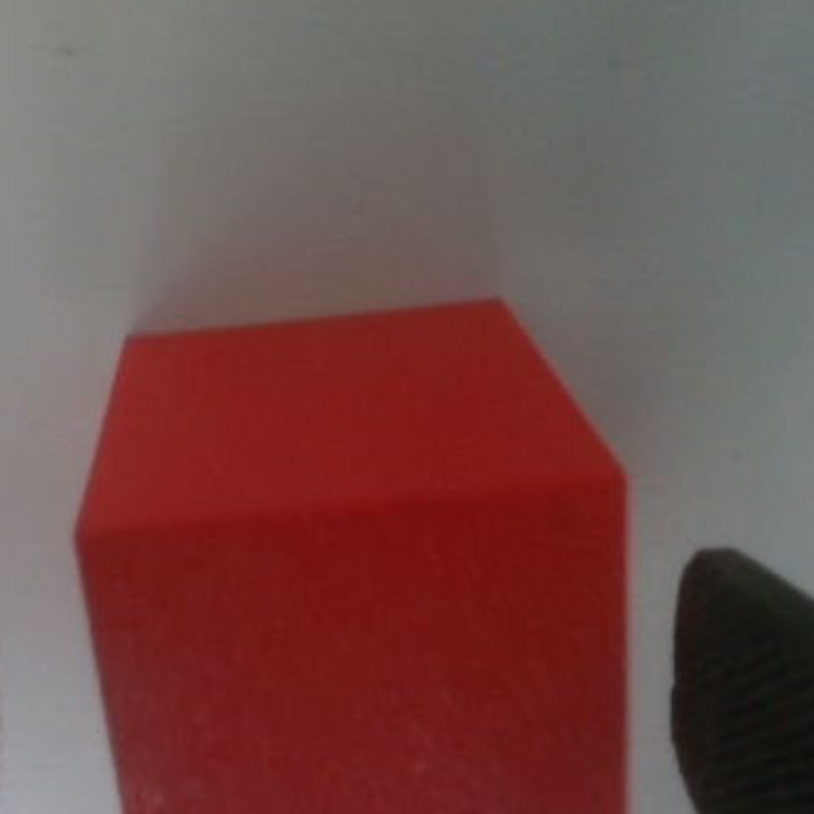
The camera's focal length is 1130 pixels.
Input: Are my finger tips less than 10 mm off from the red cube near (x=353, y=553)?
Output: nope
